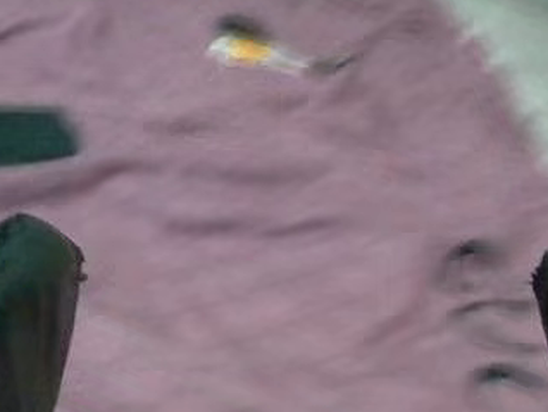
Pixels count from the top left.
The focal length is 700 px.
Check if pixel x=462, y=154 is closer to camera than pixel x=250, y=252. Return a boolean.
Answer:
false
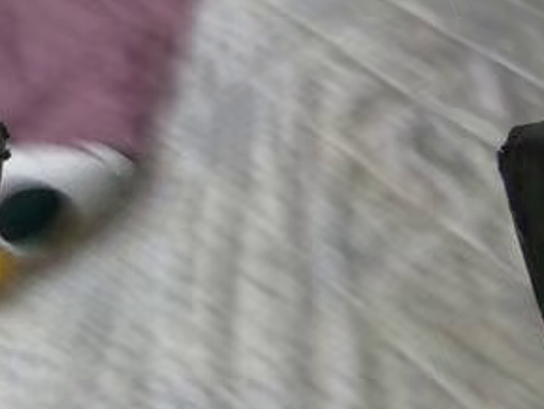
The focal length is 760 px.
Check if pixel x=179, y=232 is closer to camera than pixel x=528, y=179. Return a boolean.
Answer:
false
